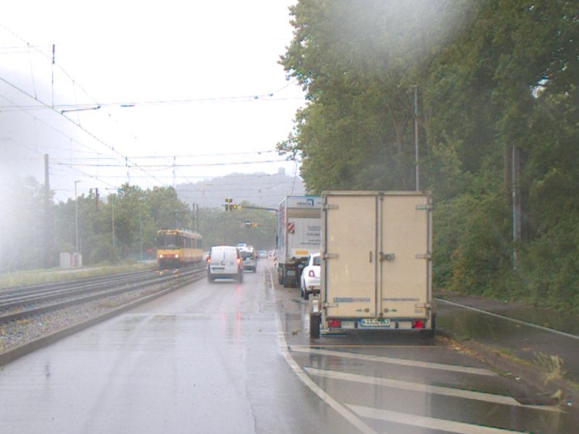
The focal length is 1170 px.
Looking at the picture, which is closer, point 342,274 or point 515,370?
point 515,370

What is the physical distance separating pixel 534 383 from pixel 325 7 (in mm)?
39408

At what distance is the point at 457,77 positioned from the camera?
32.5 m

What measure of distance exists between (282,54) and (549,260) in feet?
162

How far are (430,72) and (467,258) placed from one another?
6609 millimetres

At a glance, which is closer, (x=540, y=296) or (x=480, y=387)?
(x=480, y=387)

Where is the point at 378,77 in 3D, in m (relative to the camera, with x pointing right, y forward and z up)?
(3.83, 50.95, 5.75)

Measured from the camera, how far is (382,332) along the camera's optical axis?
71.2ft

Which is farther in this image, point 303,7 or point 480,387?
point 303,7

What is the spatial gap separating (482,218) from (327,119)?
3813 centimetres

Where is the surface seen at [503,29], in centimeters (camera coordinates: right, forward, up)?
(506, 2822, 425)

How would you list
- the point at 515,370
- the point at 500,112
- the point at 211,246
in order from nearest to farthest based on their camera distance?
1. the point at 515,370
2. the point at 500,112
3. the point at 211,246

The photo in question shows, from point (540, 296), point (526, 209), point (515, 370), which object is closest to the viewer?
point (515, 370)

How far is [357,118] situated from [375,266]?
5096 cm

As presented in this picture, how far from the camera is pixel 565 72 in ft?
115

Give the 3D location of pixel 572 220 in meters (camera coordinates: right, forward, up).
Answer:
(6.94, 29.19, -0.09)

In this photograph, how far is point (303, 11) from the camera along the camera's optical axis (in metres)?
51.5

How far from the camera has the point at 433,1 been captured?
90.3 ft

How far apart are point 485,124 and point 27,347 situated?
1790cm

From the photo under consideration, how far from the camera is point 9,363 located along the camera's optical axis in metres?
15.7

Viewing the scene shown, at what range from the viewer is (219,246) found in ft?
193

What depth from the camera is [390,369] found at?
2055 centimetres

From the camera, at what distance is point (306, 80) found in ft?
235
